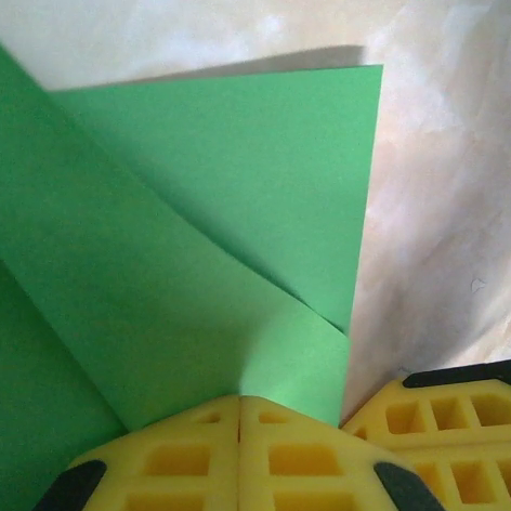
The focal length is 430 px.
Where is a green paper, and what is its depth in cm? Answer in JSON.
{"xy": [171, 326], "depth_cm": 7.1}
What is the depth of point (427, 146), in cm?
11.0
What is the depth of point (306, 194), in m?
0.084
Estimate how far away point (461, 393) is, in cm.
12.5
